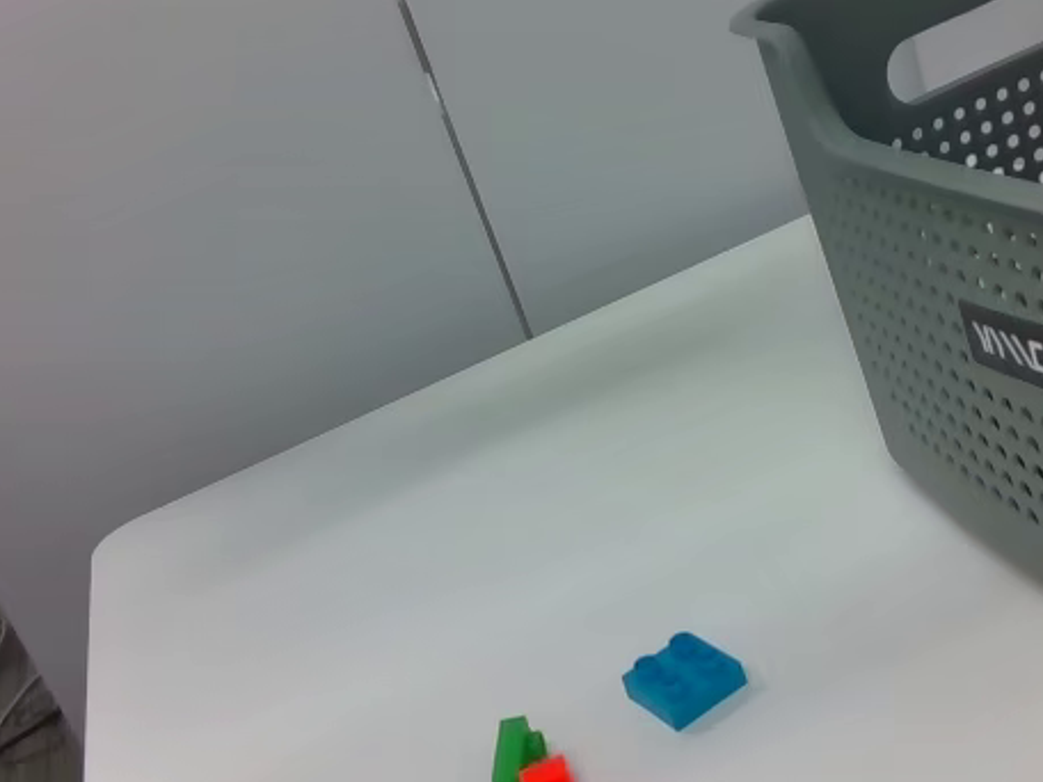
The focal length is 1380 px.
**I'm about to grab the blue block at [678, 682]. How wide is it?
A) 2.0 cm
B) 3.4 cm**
B)

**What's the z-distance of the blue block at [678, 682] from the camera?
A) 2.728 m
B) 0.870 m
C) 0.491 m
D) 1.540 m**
C)

